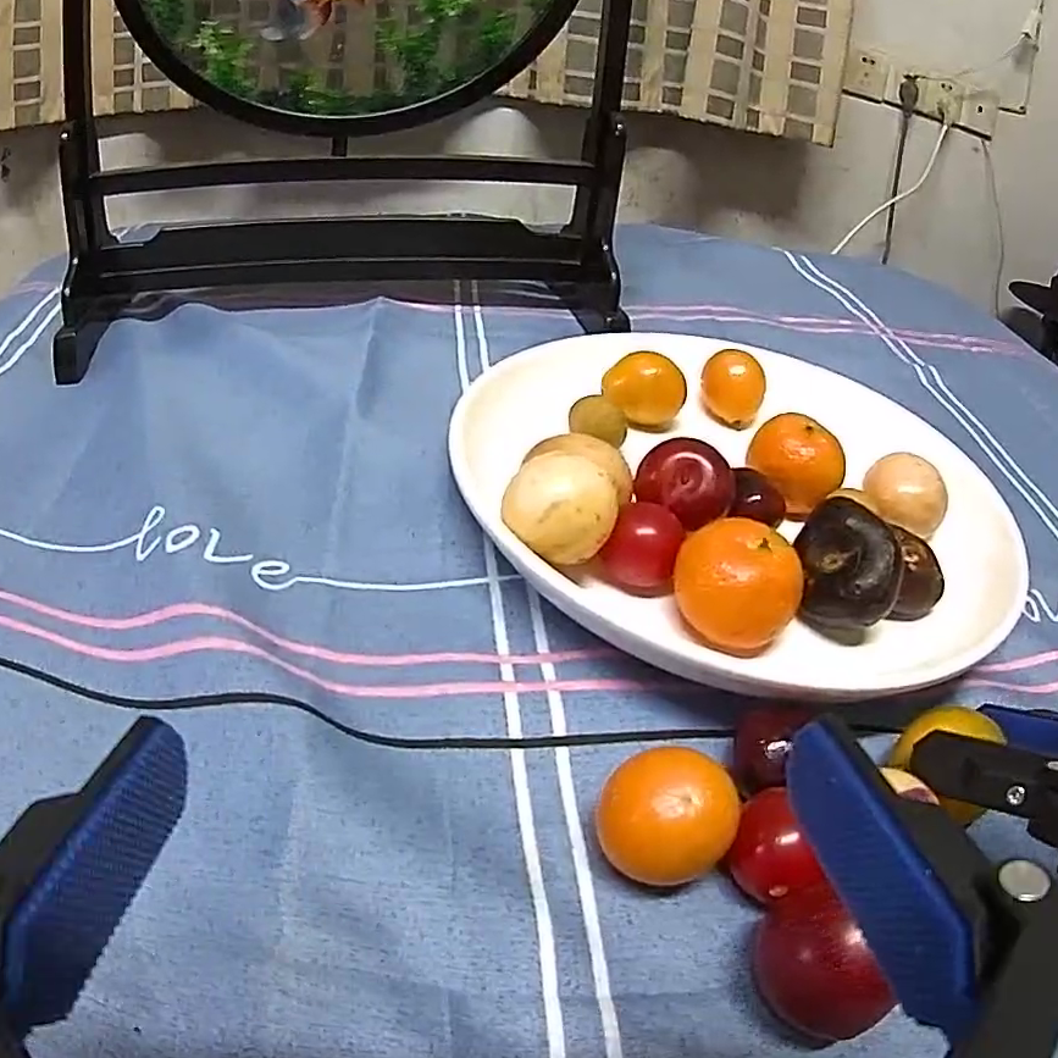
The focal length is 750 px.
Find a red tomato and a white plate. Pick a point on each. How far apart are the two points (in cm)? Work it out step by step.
Red tomato: at (643, 544), depth ≈ 25.7 cm
White plate: at (521, 402), depth ≈ 34.8 cm
Gap in the image plane ≈ 7.3 cm
Depth gap = 34.8 - 25.7 = 9.1 cm
Total distance = sqrt(gap in the image plane^2 + depth gap^2) = sqrt(7.3^2 + 9.1^2) = 11.7 cm
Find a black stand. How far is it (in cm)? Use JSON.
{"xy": [569, 264], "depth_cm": 48.6}
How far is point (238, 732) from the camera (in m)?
0.204
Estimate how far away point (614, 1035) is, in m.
0.145
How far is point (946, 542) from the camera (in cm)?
30.1
